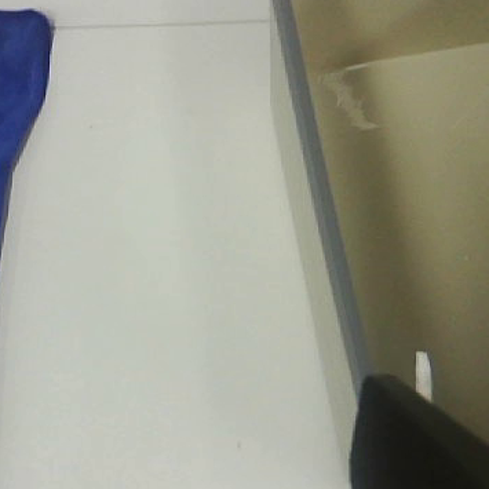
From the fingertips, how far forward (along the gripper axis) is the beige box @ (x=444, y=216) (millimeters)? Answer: 354 mm.
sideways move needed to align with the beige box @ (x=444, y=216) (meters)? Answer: Right 0.199 m.
